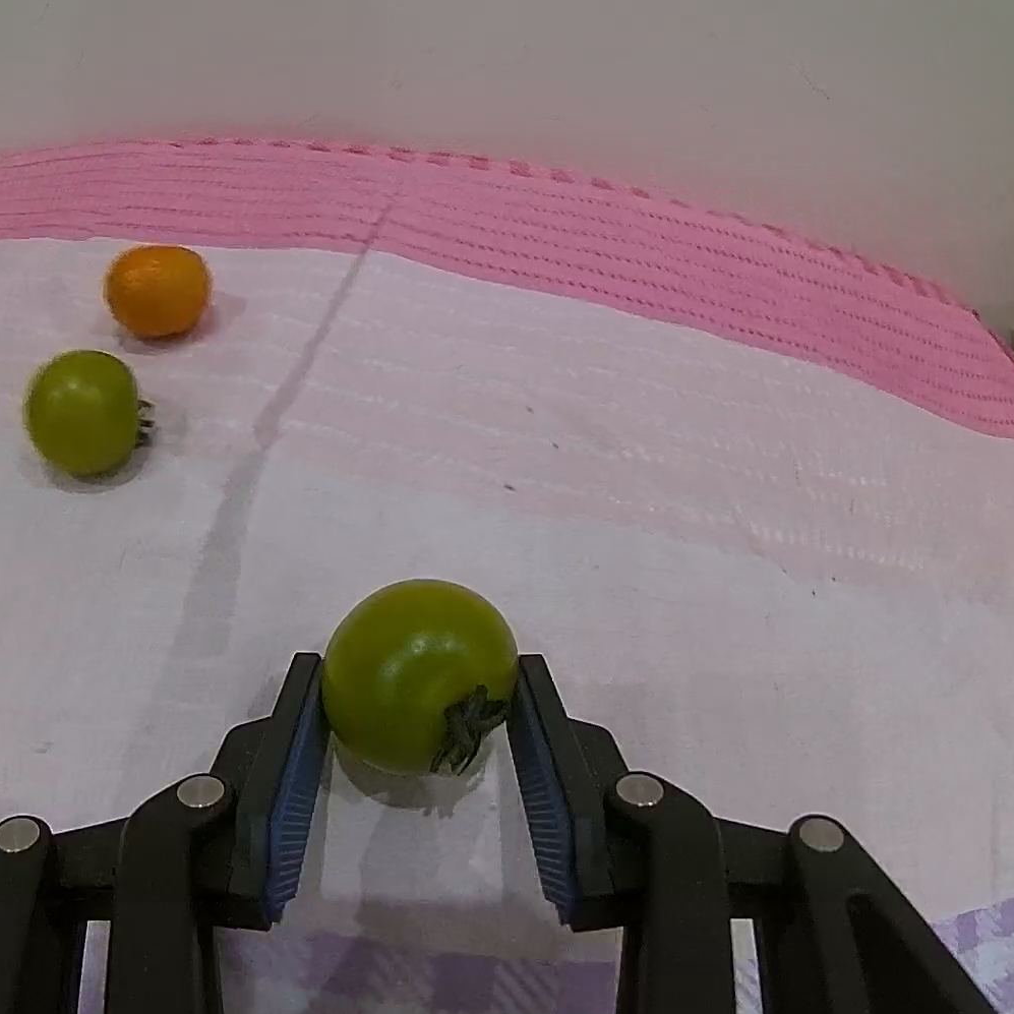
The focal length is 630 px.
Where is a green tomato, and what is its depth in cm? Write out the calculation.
Pixel: (411, 670)
Opposite edges: (320, 677), (516, 677)
Size in the image = 516 − 320 = 196 px
Physical size ≈ 3.4 cm
Distance from the camera = focal length × physical size / size in the image = 630 × 3.4 / 196 = 10.9 cm
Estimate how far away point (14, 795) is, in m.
0.109
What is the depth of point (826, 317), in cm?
28.8
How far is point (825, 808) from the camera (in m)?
0.123
